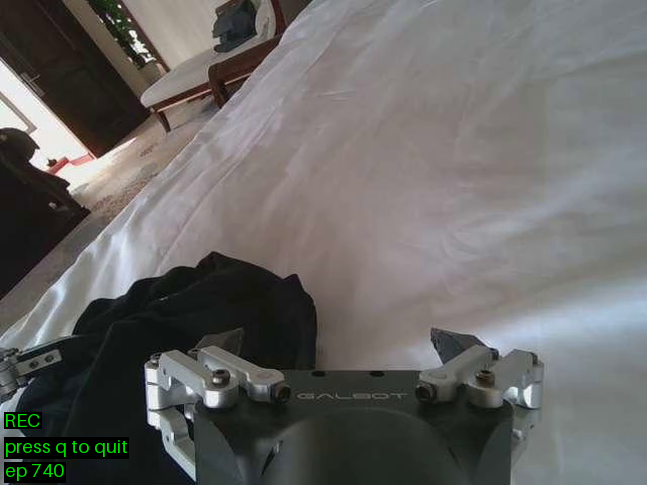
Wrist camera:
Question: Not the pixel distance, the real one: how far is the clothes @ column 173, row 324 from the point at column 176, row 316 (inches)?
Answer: 0.3 inches

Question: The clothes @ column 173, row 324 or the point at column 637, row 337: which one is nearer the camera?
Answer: The point at column 637, row 337

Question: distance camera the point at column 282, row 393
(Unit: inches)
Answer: 4.7 inches

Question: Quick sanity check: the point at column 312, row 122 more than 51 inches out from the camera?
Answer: No

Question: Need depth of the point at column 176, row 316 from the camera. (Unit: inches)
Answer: 12.0 inches

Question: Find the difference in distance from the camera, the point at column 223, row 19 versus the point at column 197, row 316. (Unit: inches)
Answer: 107.0 inches

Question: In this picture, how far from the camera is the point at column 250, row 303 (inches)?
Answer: 12.1 inches

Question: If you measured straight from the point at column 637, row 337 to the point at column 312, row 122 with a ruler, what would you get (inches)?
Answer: 18.2 inches

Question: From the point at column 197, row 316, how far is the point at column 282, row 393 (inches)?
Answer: 7.9 inches

